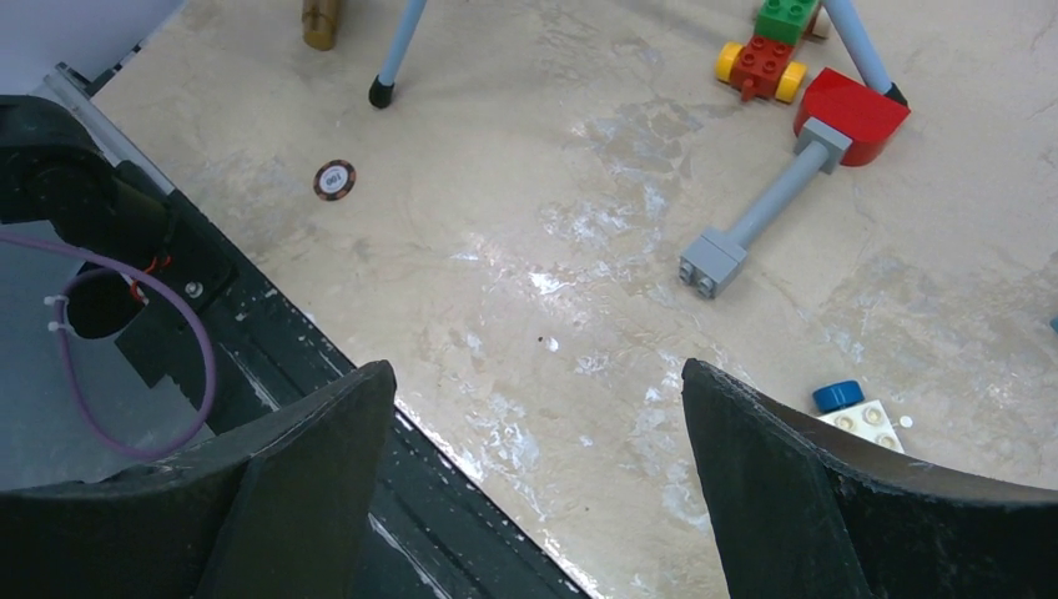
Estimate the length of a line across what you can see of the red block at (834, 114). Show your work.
Real span ≈ 6.1 cm
Endpoints: (802, 98), (887, 141)
Span in the image = √((887 − 802)² + (141 − 98)²) = 95 px
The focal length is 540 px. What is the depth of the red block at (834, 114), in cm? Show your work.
Depth = focal length × real span ÷ span in the image = 540 × 6.1 ÷ 95 = 34.7 cm
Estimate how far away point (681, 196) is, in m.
0.40
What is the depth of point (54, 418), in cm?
45.1
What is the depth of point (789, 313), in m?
0.36
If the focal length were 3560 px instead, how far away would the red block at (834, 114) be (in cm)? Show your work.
Depth = focal length × real span ÷ span in the image = 3560 × 6.1 ÷ 95 = 228.6 cm
